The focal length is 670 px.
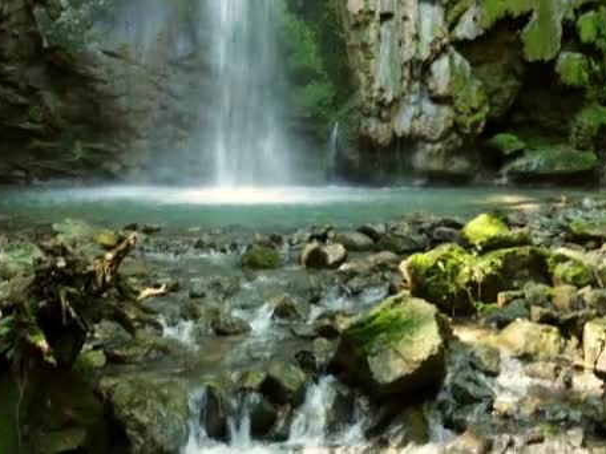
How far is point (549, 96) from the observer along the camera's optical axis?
17.5 metres

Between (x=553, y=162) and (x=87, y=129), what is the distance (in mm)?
11744

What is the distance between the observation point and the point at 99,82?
16.8m

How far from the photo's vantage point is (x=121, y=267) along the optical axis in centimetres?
789

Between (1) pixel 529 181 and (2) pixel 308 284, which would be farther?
(1) pixel 529 181

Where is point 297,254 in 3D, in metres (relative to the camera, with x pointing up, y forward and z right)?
(-0.35, 8.57, -0.07)

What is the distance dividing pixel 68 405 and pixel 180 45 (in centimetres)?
1461

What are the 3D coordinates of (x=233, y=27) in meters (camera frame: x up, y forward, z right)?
(5.21, 17.59, -1.81)

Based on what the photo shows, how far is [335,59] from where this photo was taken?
17.4 meters

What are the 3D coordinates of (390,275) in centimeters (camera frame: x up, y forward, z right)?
(-54, 739, 96)

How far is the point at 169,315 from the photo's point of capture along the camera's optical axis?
6.04m

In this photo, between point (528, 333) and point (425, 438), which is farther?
point (528, 333)

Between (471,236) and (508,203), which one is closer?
(471,236)

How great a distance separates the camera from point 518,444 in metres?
4.15

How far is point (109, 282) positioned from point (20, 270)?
3308 mm

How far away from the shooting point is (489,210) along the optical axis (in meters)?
12.2

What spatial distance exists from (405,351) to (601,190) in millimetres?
12766

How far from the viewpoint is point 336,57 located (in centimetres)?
1742

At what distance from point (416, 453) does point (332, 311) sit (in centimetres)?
233

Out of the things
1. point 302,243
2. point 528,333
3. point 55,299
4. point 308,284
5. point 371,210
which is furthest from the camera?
point 371,210

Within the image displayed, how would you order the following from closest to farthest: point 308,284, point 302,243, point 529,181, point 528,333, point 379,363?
point 379,363 → point 528,333 → point 308,284 → point 302,243 → point 529,181

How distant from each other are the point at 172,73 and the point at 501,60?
27.5ft

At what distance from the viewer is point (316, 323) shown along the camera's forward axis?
5929 millimetres
